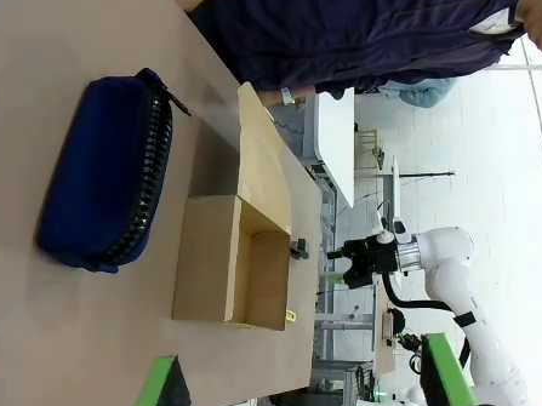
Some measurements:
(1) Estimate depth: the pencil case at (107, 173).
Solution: Roughly 409 mm.
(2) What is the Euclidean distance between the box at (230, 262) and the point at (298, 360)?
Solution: roughly 614 mm
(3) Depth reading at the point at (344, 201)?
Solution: Somewhere near 1731 mm.
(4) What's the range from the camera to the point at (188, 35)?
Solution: Roughly 667 mm.
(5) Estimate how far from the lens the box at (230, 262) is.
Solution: Roughly 593 mm from the viewpoint.
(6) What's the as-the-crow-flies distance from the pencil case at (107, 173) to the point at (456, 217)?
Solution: Looks like 4293 mm.
